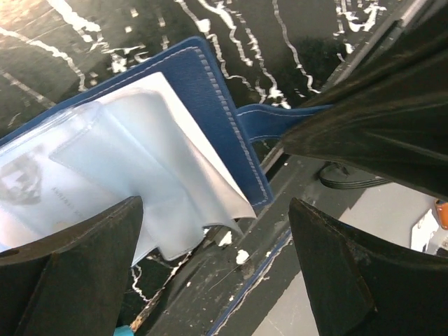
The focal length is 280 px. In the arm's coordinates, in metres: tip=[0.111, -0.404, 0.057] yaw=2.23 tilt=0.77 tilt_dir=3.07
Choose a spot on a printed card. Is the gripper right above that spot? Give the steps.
Printed card: at (32, 186)
Spot straight below the gripper: (210, 200)
Gap right in the image ≈ -0.081 m
Gap up in the image ≈ 0.016 m
Image right, in the arm's axes = (cos(yaw), sin(yaw)) = (cos(2.23), sin(2.23)) = (-0.612, 0.790)
Image up, in the arm's axes = (-sin(yaw), cos(yaw)) = (-0.790, -0.612)
Move = gap right × image right + gap up × image up = -0.081 × (-0.612, 0.790) + 0.016 × (-0.790, -0.612) = (0.037, -0.074) m
New position = tip + move = (0.111, -0.404) + (0.037, -0.074) = (0.148, -0.478) m
Distance to move = √(0.037² + (-0.074)²) = 0.083 m
Lined up (within 0.02 m)? 0.083 ≥ 0.02, so no
